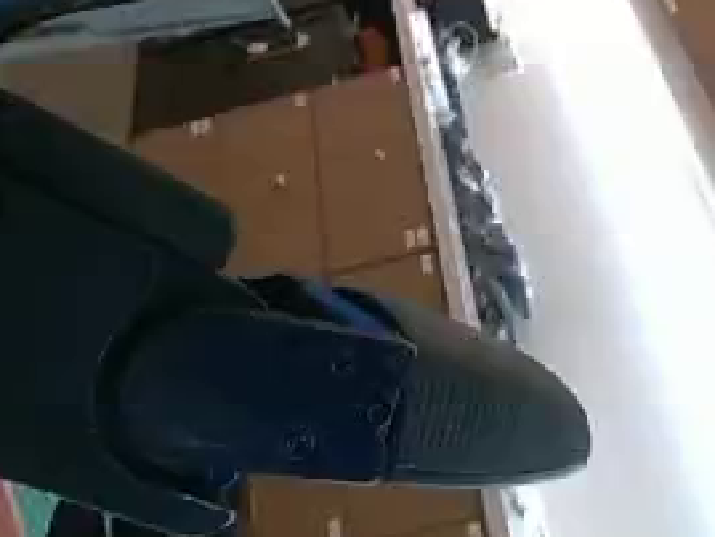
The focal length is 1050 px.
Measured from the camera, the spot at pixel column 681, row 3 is 2.659 meters away.
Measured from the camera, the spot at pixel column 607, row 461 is 2.270 meters away.
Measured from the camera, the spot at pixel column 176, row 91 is 2.923 meters away.
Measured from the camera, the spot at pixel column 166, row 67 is 3.006 meters away.
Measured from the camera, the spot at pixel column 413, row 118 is 2.615 meters away.
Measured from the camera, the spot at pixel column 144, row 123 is 2.877 meters away.
